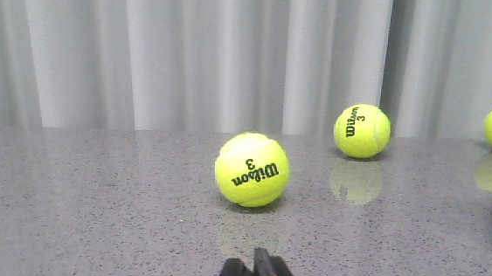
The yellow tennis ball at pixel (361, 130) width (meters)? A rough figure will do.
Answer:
Roughly 0.07 meters.
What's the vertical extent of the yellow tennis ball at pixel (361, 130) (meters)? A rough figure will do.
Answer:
Roughly 0.06 meters.
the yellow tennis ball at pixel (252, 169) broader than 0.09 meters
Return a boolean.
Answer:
False
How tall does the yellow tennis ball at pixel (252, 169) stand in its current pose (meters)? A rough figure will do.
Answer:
Roughly 0.06 meters.
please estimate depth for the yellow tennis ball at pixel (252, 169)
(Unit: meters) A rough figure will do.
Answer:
Roughly 0.36 meters.
